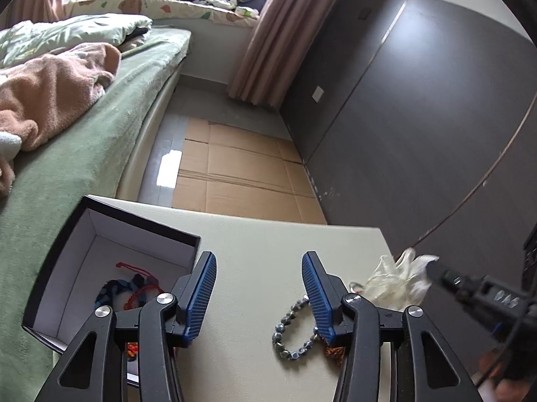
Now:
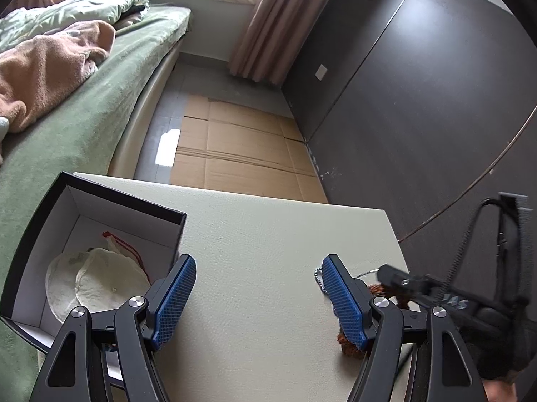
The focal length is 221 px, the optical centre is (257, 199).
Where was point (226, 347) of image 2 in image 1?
[235, 355]
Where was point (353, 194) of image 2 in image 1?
[350, 214]
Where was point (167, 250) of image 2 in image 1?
[182, 270]
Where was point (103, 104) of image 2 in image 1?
[111, 129]
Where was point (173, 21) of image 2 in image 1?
[175, 45]
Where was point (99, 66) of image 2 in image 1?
[106, 89]
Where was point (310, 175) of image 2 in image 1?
[309, 196]
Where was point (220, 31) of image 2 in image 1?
[219, 54]
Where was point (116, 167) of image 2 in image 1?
[122, 188]
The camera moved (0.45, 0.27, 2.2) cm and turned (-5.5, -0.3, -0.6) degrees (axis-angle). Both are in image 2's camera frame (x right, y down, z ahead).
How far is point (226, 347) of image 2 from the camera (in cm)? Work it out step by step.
In image 1: (235, 355)
Lens distortion: too large to triangulate
Depth by eye ≈ 14.1 cm
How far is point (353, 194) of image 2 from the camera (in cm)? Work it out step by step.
In image 1: (350, 214)
Lens distortion: too large to triangulate
Depth by eye ≈ 82.8 cm
